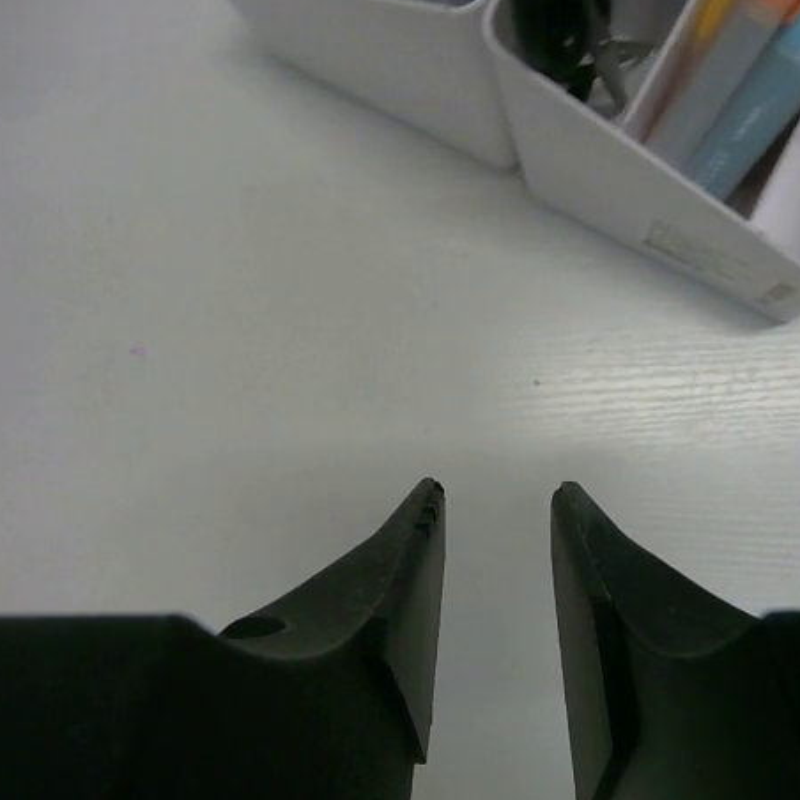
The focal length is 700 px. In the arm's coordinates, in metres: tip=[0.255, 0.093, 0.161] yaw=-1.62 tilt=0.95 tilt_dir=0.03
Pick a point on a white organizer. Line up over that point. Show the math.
White organizer: pixel (381, 27)
Going straight down, the gripper lands at: (543, 477)
Gap right in the picture ≈ -0.048 m
Gap up in the picture ≈ 0.156 m
Picture right, in the arm's axes = (cos(yaw), sin(yaw)) = (cos(-1.62), sin(-1.62)) = (-0.049, -0.999)
Picture up, in the arm's axes = (-sin(yaw), cos(yaw)) = (0.999, -0.049)
Move = gap right × picture right + gap up × picture up = -0.048 × (-0.049, -0.999) + 0.156 × (0.999, -0.049) = (0.158, 0.040) m
Target = tip + move = (0.255, 0.093) + (0.158, 0.040) = (0.413, 0.133) m
Length of the move = √(0.158² + 0.040²) = 0.163 m
Lined up before the move (within 0.02 m)? 0.163 ≥ 0.02, so no
